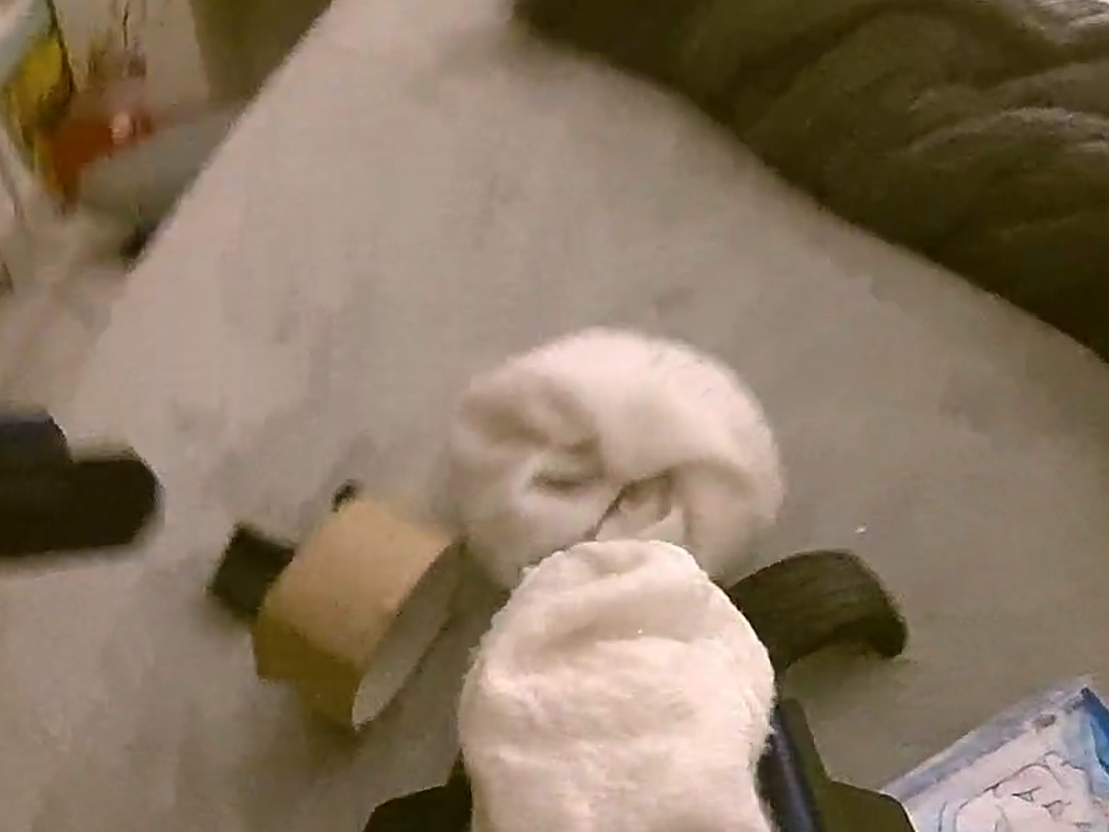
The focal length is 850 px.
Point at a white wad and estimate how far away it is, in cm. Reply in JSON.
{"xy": [612, 445], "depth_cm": 17.1}
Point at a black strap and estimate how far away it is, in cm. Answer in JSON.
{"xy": [818, 617], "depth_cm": 16.3}
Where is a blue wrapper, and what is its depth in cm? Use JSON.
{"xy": [1052, 816], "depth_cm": 12.9}
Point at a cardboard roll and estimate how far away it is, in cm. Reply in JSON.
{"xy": [345, 624], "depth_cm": 13.8}
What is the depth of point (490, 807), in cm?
9.3
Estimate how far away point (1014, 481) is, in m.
0.210
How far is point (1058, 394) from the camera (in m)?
0.232
